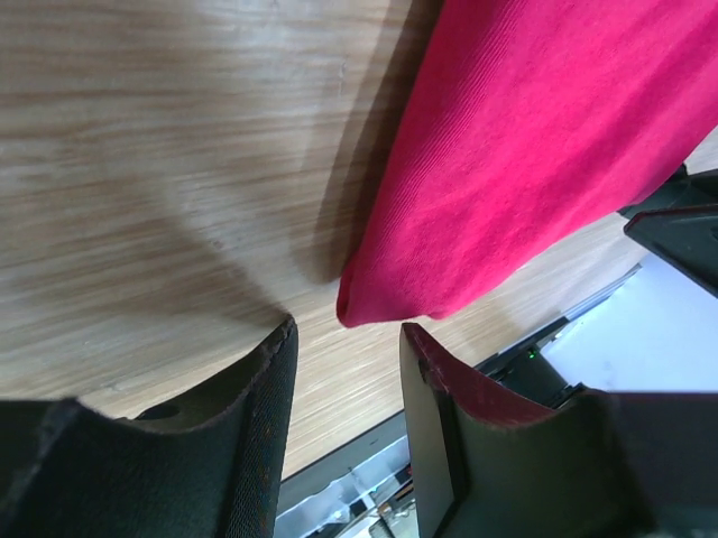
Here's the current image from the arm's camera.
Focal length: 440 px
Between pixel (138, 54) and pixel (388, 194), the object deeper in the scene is pixel (388, 194).
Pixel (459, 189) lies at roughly 0.116 m from the camera.
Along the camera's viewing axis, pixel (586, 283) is 0.487 m out.
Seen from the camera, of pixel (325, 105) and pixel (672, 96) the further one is pixel (672, 96).
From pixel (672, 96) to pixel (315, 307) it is 0.142 m.
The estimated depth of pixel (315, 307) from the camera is 0.151 m.
